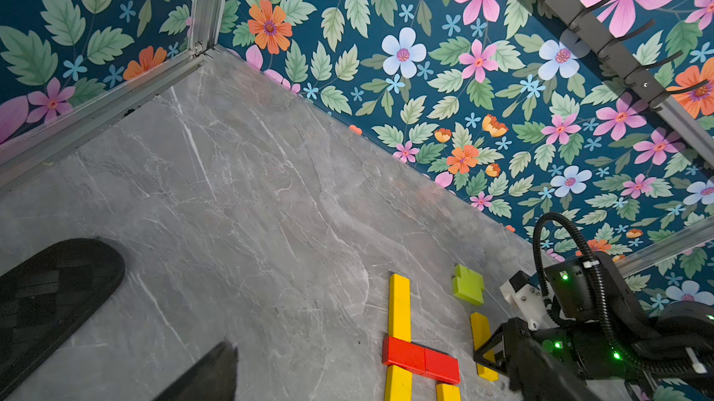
**Question:** Can you confirm the red block seen at [402, 354] lies to the right of the end effector? Reply YES or NO.
**Answer:** YES

**Question:** Gripper needs to go left or right to reach the glossy yellow rectangular block seen at [400, 282]?
**Answer:** Right

**Question:** In the wrist cam view, is the short yellow block seen at [448, 395] up or down from where the gripper points, and by how much?
**Answer:** 30.4 cm down

**Question:** How far must the arm move sideways so the gripper is aligned with the short yellow block seen at [448, 395]?
**Answer:** 8.7 cm to the right

